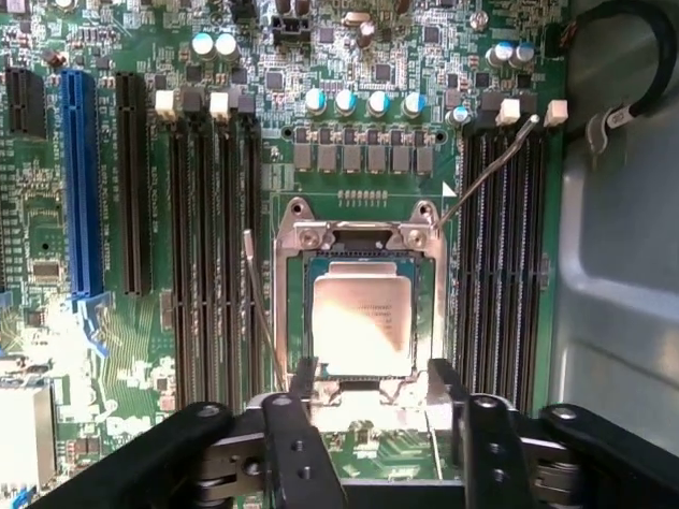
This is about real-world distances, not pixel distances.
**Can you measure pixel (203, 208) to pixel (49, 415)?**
approximately 11.3 centimetres

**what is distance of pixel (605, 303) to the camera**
approximately 16.5 centimetres

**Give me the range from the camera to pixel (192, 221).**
approximately 18.1 centimetres

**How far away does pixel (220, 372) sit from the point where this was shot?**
approximately 18.6 centimetres

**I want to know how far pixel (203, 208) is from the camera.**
approximately 18.0 centimetres

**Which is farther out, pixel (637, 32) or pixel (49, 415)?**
pixel (49, 415)

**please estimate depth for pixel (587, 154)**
approximately 18.2 centimetres

